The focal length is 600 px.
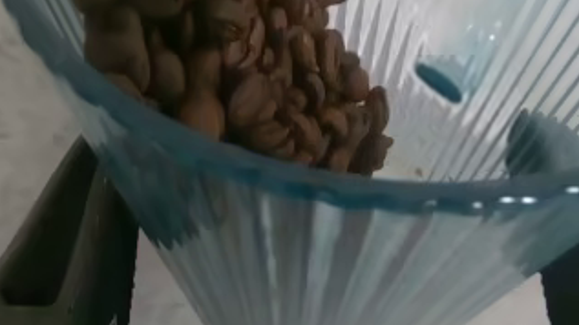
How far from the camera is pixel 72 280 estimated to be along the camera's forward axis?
0.268 feet

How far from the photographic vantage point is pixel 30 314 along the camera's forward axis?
0.076 meters

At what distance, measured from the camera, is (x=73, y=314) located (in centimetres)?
7.7

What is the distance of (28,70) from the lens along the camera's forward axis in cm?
22.1

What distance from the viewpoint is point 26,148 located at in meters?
0.213

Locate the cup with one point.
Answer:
[397, 241]

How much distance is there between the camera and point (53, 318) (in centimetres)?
7.6

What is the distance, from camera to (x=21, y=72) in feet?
0.719
